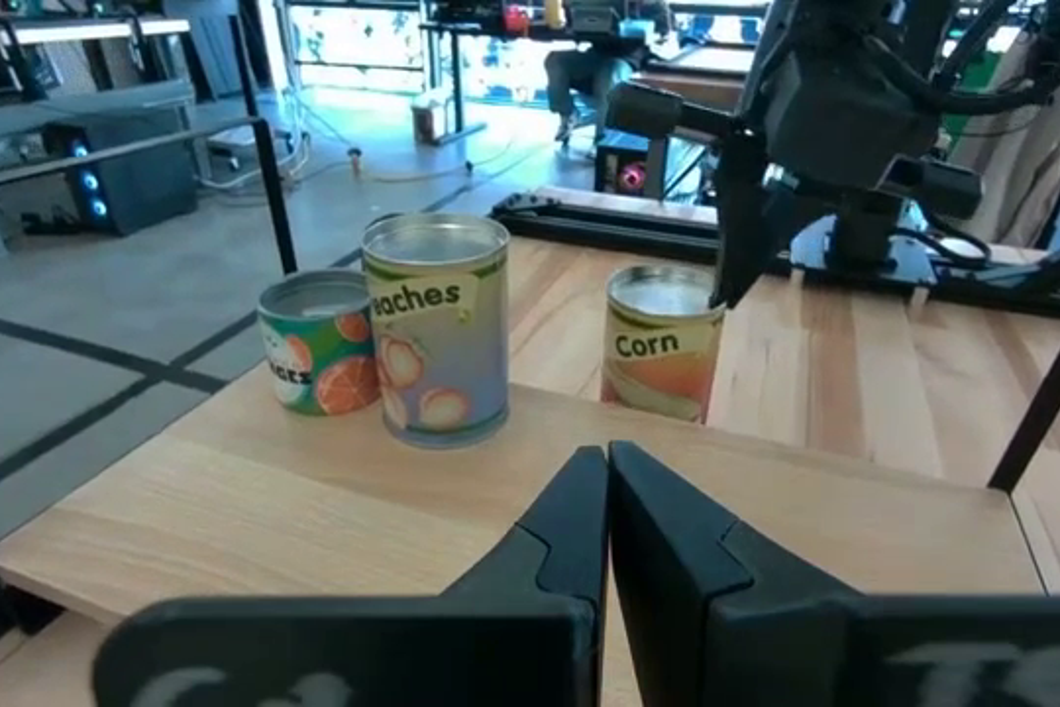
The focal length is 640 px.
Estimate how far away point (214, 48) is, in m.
3.639
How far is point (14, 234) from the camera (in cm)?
293.0
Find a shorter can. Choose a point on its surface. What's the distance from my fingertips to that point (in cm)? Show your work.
Where the fingertips would meet: at (603, 471), depth ≈ 11.0 cm
Shorter can: at (318, 348), depth ≈ 32.1 cm
Forward = object depth - fingertip depth = 32.1 - 11.0 = 21.1 cm
Right of the fingertips ≈ -12.4 cm
Down from the fingertips ≈ -2.5 cm
Distance = sqrt(forward^2 + right^2 + down^2) = sqrt(21.1^2 + (-12.4)^2 + (-2.5)^2) = 24.6 cm
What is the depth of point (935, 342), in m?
0.515
